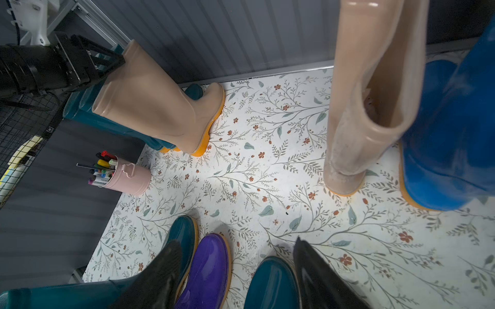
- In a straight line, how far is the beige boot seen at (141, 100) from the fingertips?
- 376 mm.
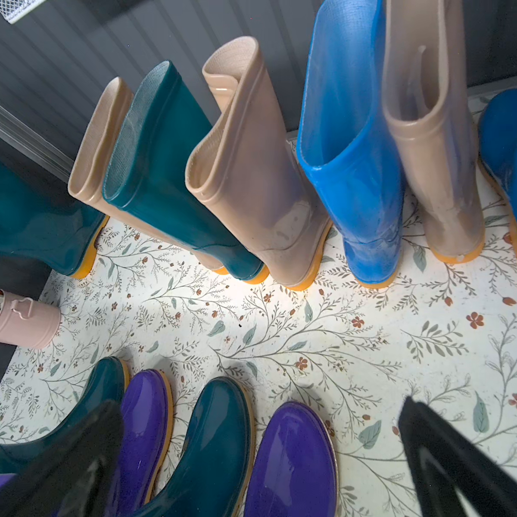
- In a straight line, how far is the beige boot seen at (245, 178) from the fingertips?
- 183 mm.
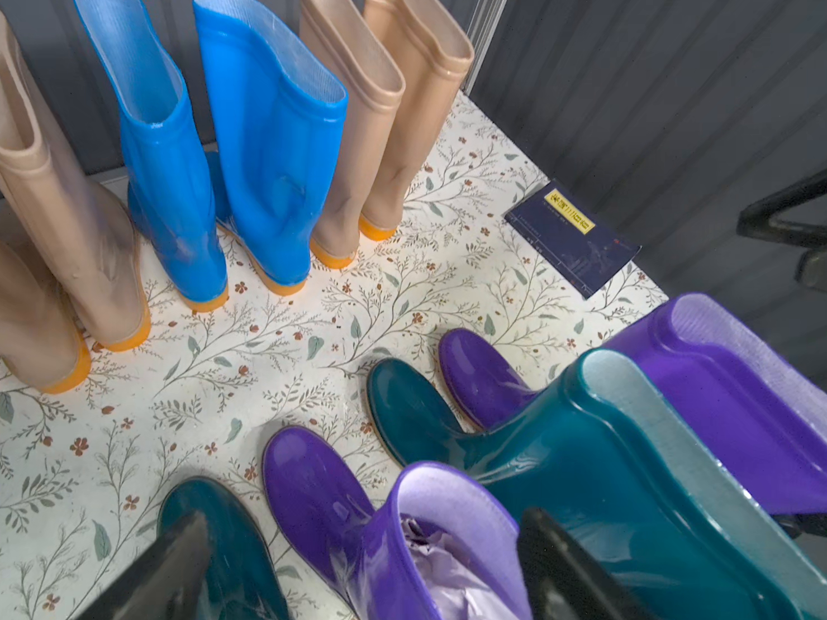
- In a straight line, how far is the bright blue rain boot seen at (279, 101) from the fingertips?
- 298 mm.
